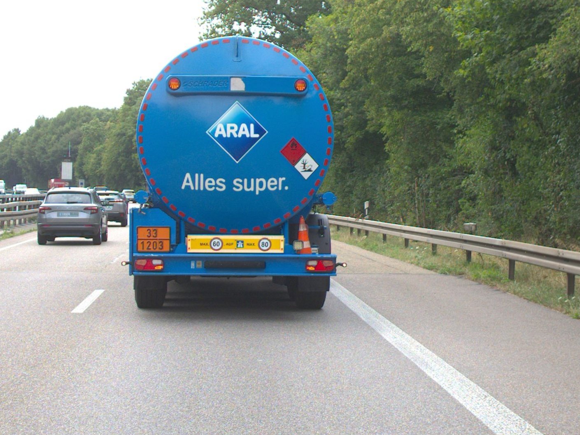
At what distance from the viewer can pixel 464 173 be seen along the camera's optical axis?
4697 cm

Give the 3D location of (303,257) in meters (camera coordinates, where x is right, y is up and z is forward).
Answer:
(0.17, -0.51, 18.21)

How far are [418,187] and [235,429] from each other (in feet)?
147

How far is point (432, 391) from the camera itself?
11.2m

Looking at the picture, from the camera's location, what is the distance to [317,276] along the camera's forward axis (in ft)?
52.4

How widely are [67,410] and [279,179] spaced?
6581 mm

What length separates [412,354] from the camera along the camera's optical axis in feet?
44.9

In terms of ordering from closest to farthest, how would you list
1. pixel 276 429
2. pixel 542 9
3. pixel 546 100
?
pixel 276 429 → pixel 542 9 → pixel 546 100

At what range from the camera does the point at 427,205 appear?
5035 cm

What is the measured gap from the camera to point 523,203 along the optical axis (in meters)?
37.5

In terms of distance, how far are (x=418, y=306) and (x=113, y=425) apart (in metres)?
10.4

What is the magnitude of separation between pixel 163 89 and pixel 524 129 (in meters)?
23.2

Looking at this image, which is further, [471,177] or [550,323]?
[471,177]

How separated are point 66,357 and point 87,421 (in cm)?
365

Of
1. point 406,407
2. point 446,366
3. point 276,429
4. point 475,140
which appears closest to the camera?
point 276,429

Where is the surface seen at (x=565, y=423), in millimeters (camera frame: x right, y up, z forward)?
(1891, -1402, 9730)

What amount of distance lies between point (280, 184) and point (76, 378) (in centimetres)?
504

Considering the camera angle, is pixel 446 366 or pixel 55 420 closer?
pixel 55 420

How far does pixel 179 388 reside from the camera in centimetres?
1116

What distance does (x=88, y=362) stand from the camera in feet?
41.8

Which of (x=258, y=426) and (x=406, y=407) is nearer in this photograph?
(x=258, y=426)

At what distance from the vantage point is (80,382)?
11434mm

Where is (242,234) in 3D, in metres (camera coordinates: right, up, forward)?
(-0.55, -0.20, 16.24)
